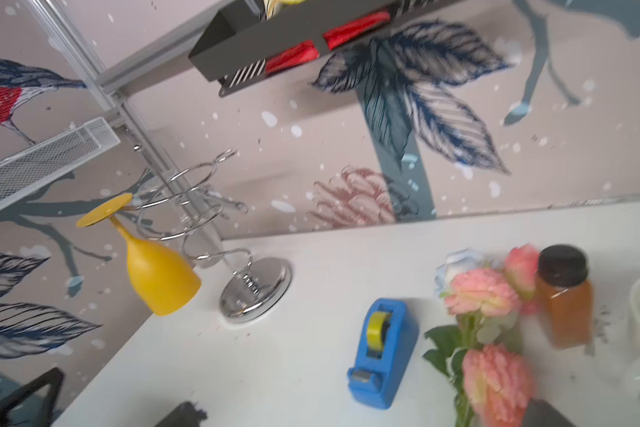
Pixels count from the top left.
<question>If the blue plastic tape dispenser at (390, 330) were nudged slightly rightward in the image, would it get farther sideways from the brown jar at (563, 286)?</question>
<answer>No.</answer>
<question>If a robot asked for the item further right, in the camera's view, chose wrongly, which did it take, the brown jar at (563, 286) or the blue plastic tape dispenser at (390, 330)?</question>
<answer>The blue plastic tape dispenser.</answer>
